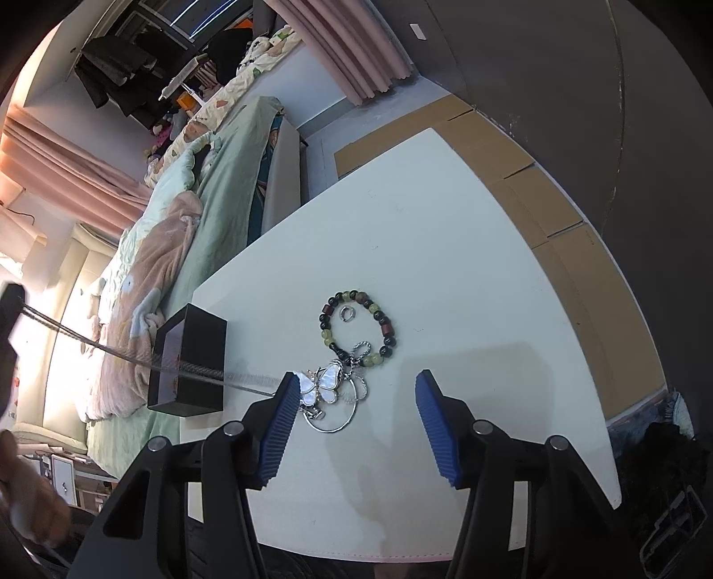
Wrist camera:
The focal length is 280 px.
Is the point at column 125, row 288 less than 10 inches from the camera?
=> No.
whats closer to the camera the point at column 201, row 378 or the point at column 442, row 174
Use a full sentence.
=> Between the point at column 201, row 378 and the point at column 442, row 174, the one that comes first in depth is the point at column 442, row 174.
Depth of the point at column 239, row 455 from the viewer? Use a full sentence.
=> In camera coordinates, the point at column 239, row 455 has a depth of 2.7 inches.
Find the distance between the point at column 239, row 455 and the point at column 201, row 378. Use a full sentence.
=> Measured in 3D, the distance from the point at column 239, row 455 to the point at column 201, row 378 is 9.2 inches.
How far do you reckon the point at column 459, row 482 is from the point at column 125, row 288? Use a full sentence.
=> Going straight from the point at column 459, row 482 to the point at column 125, row 288 covers 31.3 inches.
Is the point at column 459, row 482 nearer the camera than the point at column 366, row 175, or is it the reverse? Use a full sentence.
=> Of the two, the point at column 459, row 482 and the point at column 366, row 175, the one nearest the camera is the point at column 459, row 482.
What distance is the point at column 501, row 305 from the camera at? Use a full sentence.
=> Along the camera's viewing axis, the point at column 501, row 305 is 6.1 inches out.
